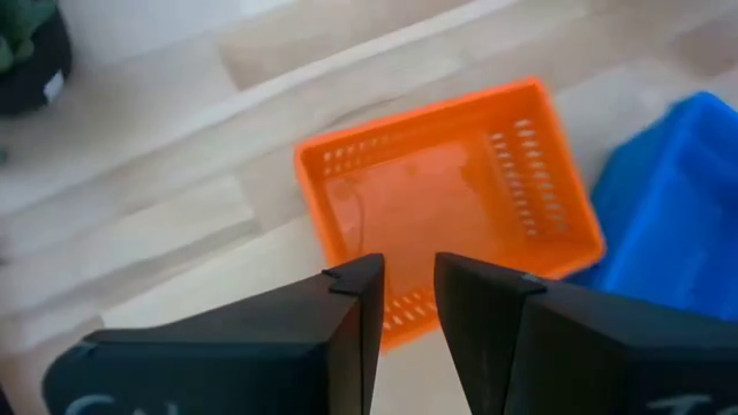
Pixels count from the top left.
If the image were cropped to keep only x >= width / 2, would the part of the blue basket @ [683, 213] be cut out?
No.

If I flick the blue basket @ [683, 213] sideways toward whichever left-or-right border of the image is closest, does it go right or left?
Right.

